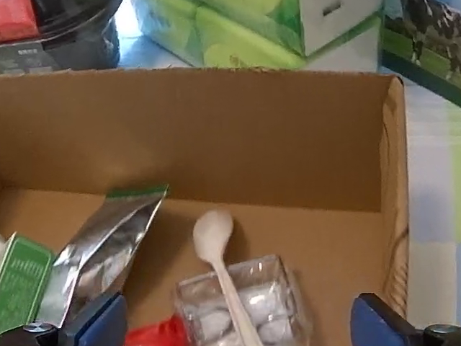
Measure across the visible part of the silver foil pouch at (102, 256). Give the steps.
Actual size ≈ 4.4 cm
Edge pixels: (69, 240), (129, 270)
Size in the image = √((129 - 69)² + (270 - 240)²) = 67 px
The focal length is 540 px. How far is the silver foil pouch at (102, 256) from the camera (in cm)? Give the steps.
Distance = focal length × actual size / size in the image = 540 × 4.4 / 67 = 35.5 cm
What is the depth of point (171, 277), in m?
0.376
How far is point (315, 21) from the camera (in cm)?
36.3
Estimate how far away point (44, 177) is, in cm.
43.0
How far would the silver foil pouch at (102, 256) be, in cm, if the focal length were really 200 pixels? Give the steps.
Distance = focal length × actual size / size in the image = 200 × 4.4 / 67 = 13.1 cm
